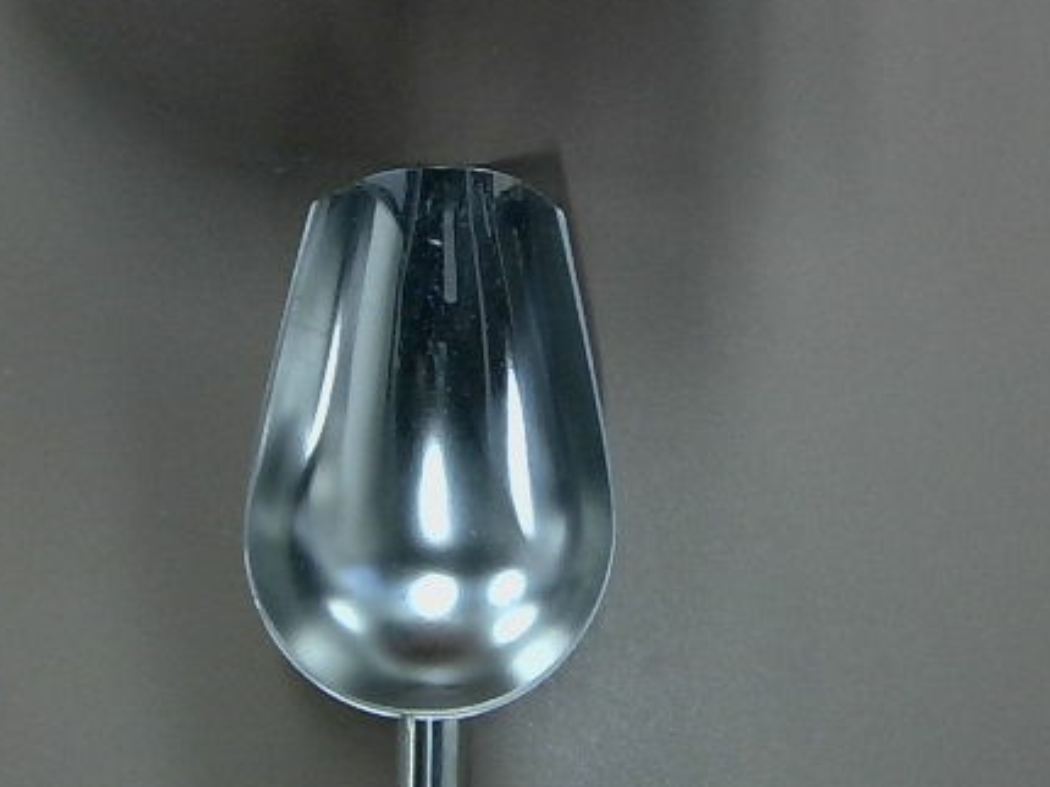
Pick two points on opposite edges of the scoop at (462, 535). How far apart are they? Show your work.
Physical size ≈ 9.7 cm
Edges: (245, 535), (611, 535)
Size in pixels = 611 - 245 = 366 px
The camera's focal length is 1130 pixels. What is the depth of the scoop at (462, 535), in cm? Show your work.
Depth = focal length · physical size / size in pixels = 1130 · 9.7 / 366 = 29.9 cm
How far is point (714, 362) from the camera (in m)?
0.328
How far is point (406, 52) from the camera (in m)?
0.321
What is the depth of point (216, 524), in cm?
33.0
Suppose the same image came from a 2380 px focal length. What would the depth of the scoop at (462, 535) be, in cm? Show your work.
Depth = focal length · physical size / size in pixels = 2380 · 9.7 / 366 = 63.1 cm
